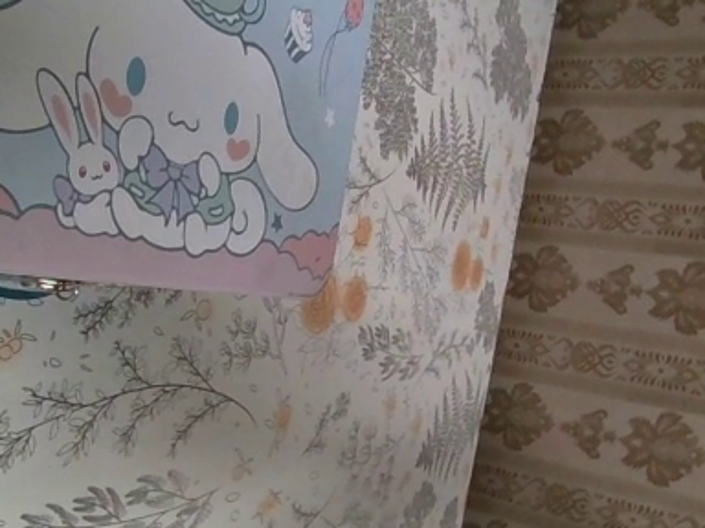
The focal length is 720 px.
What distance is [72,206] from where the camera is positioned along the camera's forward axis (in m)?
0.147

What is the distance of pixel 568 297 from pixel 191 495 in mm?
501

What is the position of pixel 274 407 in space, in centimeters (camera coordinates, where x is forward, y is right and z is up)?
(36.2, -4.0, -7.4)

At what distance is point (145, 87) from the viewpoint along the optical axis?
0.161 metres

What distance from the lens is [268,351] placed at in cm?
35.1

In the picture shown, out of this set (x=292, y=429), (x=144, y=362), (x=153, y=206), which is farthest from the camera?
(x=292, y=429)

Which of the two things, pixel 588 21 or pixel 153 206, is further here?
pixel 588 21

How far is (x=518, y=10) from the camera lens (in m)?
0.620

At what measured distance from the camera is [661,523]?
645 mm

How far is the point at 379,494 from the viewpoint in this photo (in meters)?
0.496

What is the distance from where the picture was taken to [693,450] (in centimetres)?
64.6

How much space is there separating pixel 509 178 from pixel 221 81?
51.0 centimetres

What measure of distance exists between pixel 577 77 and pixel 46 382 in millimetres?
655

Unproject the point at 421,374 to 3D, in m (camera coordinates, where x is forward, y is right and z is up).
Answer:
(0.534, 0.051, -0.083)

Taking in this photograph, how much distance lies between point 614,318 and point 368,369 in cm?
34.2

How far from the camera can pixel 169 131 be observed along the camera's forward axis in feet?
0.557

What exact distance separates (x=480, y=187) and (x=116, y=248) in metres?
0.467

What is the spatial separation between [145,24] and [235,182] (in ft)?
0.160

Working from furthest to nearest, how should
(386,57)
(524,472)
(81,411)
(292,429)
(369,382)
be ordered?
(524,472), (369,382), (386,57), (292,429), (81,411)

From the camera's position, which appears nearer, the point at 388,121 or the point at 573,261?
the point at 388,121

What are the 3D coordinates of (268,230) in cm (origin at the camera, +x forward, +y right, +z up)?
(21.0, -2.5, 1.0)

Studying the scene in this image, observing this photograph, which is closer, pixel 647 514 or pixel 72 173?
pixel 72 173

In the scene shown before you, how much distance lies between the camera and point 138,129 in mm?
161
